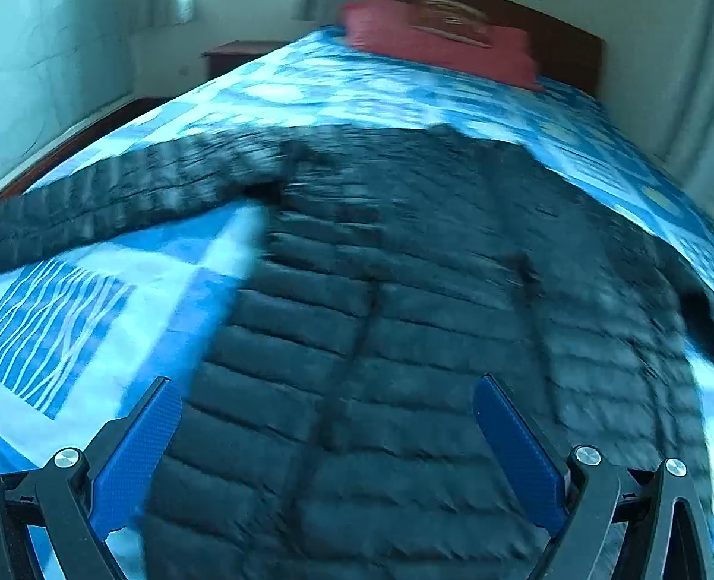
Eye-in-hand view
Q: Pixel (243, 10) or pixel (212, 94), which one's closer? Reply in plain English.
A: Pixel (212, 94) is closer to the camera.
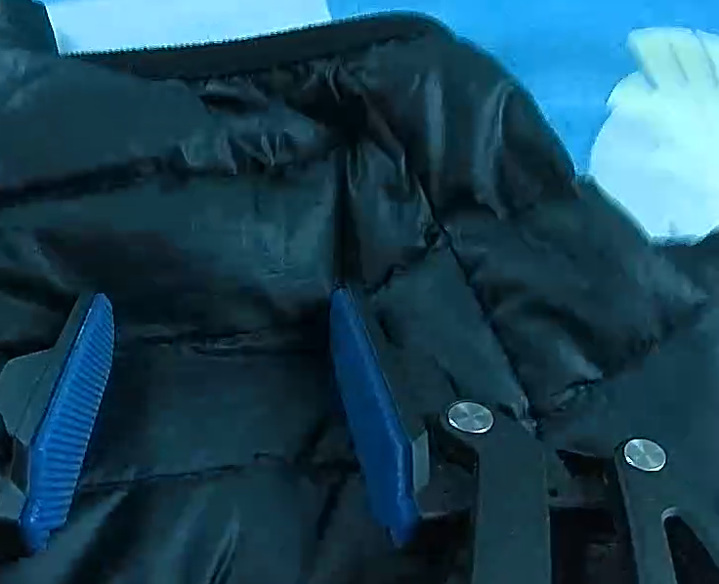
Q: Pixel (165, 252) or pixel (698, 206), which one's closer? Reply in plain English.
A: Pixel (165, 252) is closer to the camera.
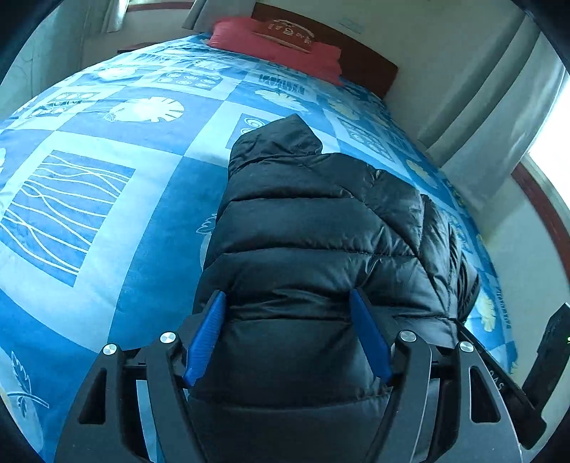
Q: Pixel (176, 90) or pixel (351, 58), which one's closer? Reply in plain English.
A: Pixel (176, 90) is closer to the camera.
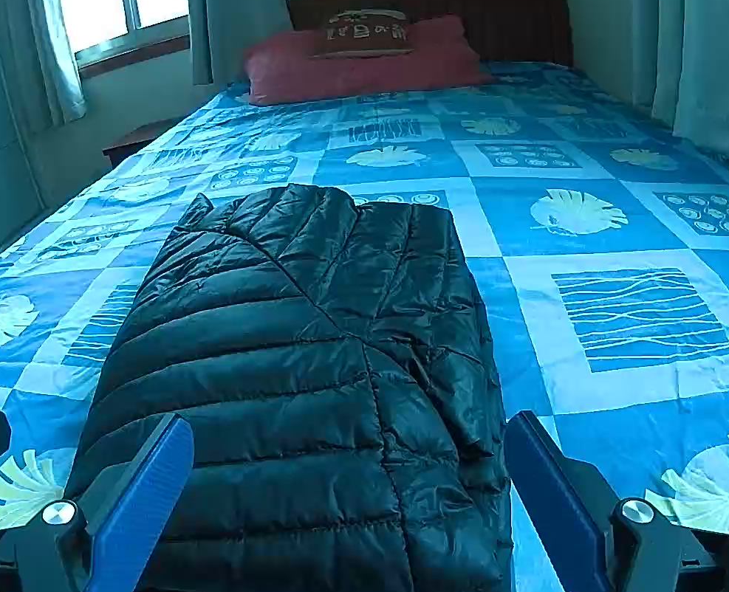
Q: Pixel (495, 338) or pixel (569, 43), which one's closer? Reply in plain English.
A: Pixel (495, 338) is closer to the camera.
